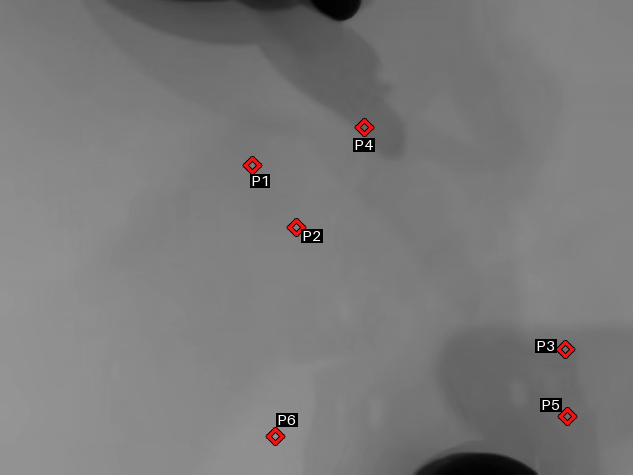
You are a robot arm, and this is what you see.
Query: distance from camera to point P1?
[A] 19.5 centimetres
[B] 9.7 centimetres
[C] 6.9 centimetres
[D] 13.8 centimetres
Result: A
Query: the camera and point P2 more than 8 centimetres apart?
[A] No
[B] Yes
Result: B
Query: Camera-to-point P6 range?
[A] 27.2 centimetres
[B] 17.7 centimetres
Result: B
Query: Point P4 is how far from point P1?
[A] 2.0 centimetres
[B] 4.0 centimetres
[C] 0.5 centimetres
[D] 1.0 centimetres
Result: B
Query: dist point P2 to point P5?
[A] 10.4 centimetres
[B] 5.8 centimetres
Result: A
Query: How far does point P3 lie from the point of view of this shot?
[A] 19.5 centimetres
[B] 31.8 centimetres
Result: A
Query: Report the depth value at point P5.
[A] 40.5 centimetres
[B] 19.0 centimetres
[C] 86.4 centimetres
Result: B
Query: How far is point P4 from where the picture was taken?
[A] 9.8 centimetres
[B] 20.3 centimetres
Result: B
